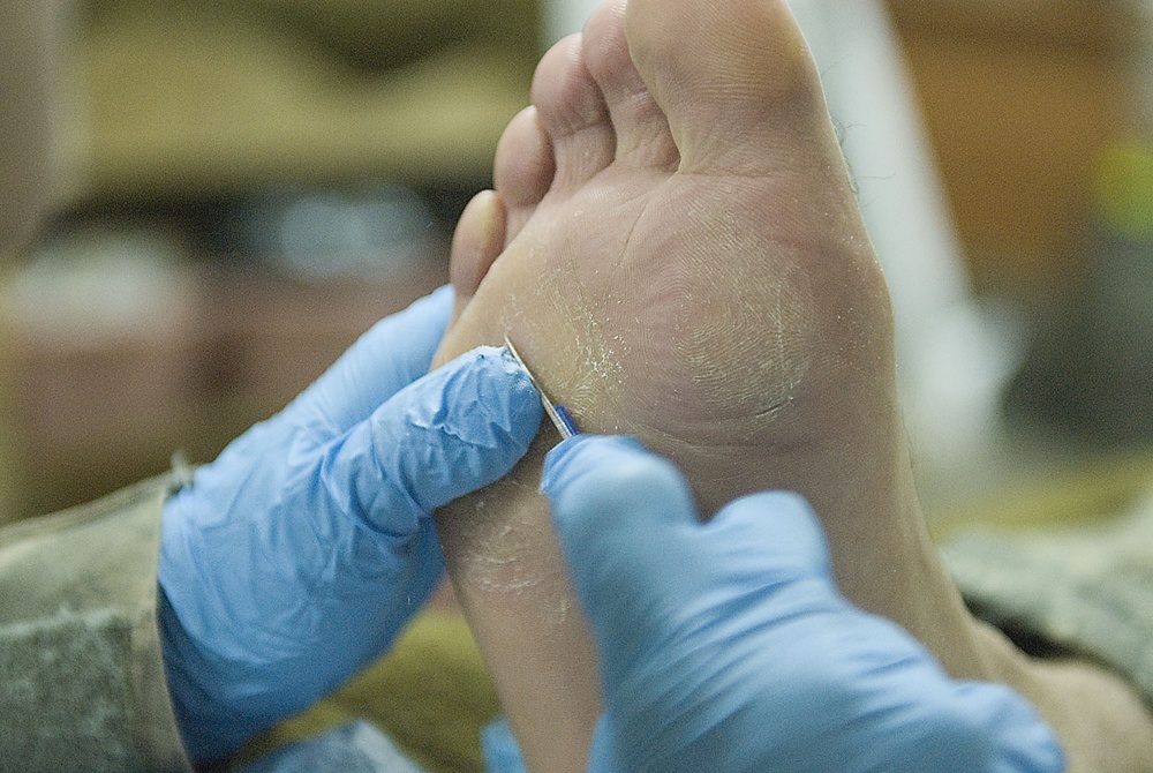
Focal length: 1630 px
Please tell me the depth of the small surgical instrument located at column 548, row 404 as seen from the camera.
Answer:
0.35m
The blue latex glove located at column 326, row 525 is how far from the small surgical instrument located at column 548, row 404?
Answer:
0.06m
